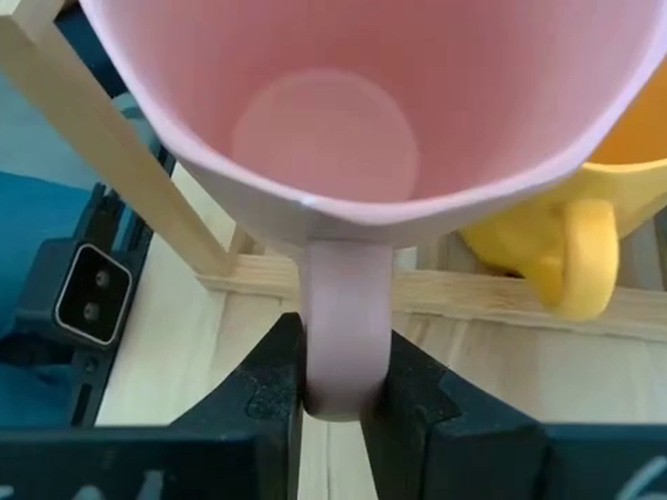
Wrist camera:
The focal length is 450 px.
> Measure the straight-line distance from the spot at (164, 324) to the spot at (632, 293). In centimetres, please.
The distance is about 22.2 cm.
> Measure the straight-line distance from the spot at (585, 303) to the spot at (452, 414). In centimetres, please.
The distance is about 10.5 cm.
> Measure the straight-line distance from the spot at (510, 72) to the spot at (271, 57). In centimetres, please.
The distance is about 5.7 cm.
